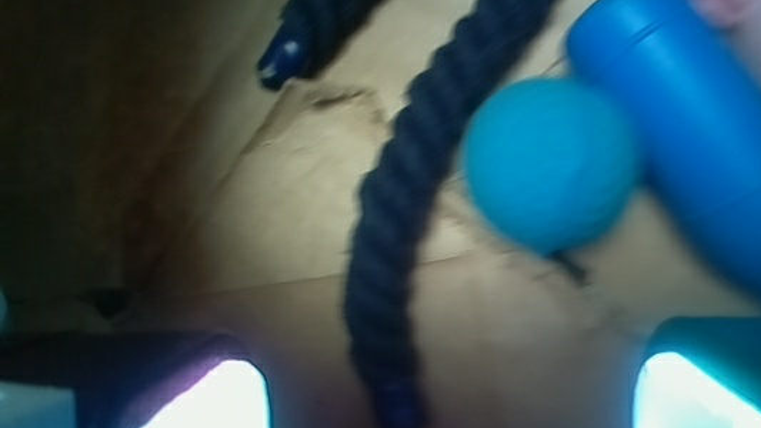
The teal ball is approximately 39 millimeters in width.
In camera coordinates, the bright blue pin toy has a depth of 103 millimeters.
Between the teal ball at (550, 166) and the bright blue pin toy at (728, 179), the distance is 42 millimeters.
